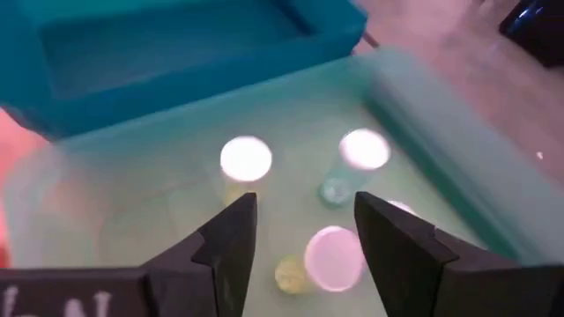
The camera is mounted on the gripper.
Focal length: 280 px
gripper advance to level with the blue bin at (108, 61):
14 cm.
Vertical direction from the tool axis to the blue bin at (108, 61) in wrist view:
Up.
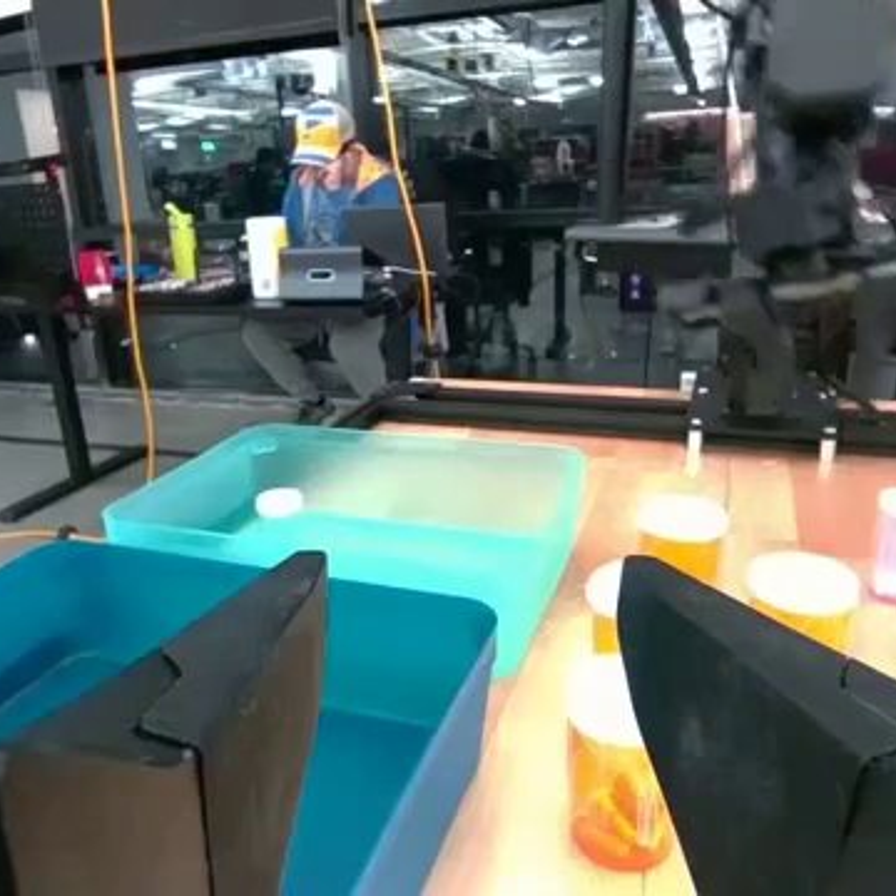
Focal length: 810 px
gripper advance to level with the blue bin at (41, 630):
28 cm.
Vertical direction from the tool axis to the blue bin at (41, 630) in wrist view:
Down.
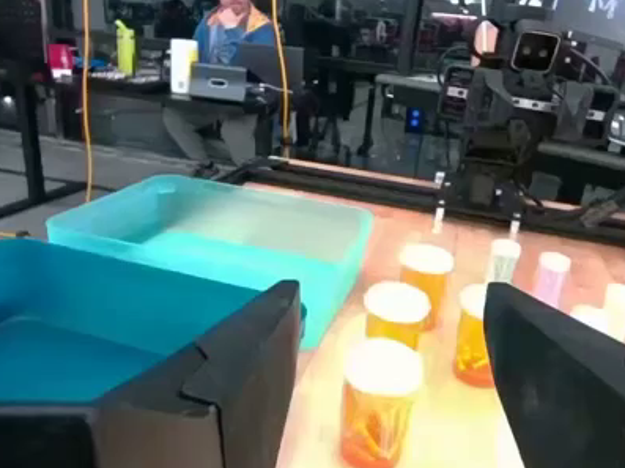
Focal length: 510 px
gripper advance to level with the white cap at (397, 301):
25 cm.
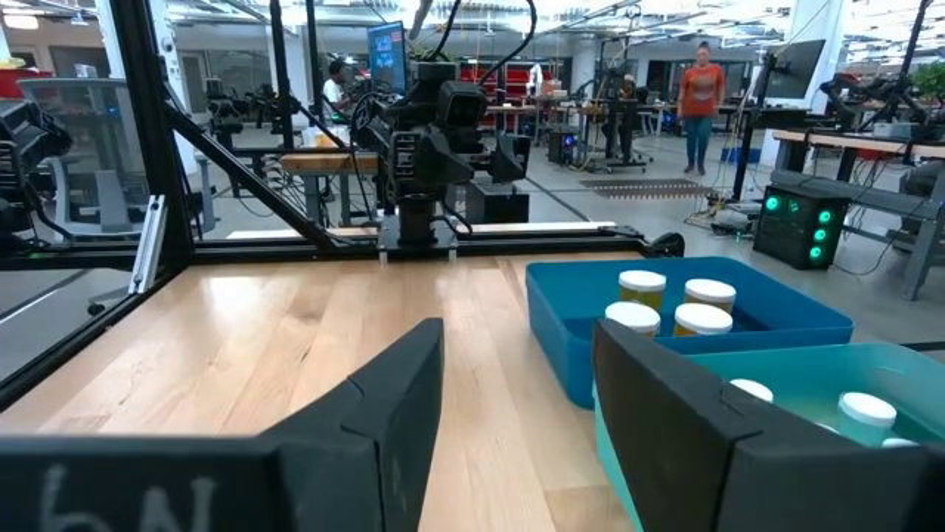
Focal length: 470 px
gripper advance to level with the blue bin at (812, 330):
24 cm.
